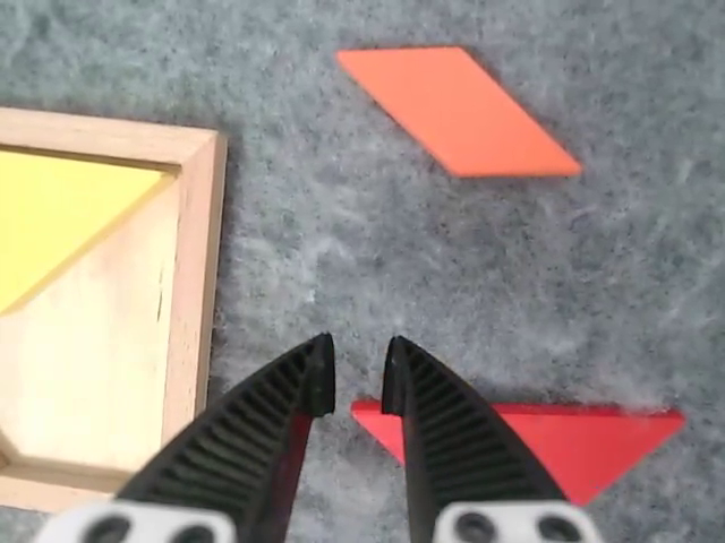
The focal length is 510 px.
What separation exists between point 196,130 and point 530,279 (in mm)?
107

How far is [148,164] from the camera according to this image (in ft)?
0.50

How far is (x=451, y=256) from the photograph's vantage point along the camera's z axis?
153 mm

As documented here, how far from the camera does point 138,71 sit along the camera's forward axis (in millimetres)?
157

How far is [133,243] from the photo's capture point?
15.7 centimetres

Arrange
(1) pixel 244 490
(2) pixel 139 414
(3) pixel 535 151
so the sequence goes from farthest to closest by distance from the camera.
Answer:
(2) pixel 139 414 > (3) pixel 535 151 > (1) pixel 244 490

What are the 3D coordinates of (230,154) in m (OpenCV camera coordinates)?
(-0.039, -0.034, 0.157)

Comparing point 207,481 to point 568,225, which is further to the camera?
point 568,225

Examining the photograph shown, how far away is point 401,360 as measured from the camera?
0.12 meters

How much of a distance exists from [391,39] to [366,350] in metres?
0.09

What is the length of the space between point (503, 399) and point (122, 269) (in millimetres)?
124

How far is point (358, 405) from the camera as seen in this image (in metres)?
0.15

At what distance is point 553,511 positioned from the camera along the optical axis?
7.6 cm

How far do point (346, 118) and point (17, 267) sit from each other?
0.356ft

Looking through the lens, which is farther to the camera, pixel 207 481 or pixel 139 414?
pixel 139 414

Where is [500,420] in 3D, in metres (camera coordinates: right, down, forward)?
(0.027, 0.029, 0.096)

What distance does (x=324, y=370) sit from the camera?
0.11m
